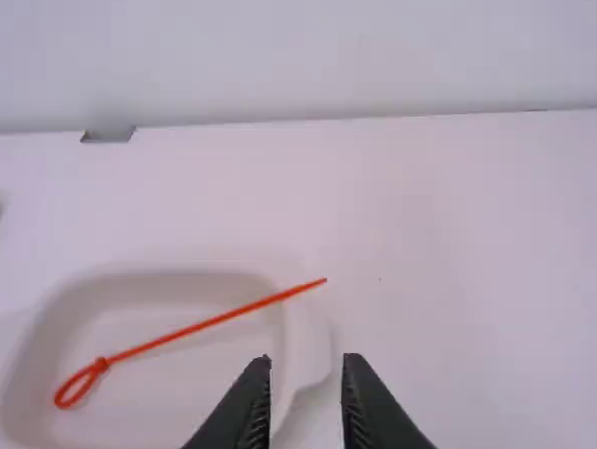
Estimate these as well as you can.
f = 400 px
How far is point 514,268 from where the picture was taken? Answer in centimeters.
34.2
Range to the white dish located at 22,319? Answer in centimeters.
27.8
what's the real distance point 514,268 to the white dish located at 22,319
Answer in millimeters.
390
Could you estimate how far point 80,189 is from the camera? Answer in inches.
17.3
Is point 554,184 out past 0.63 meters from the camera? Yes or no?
No.
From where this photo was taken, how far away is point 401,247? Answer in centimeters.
36.5
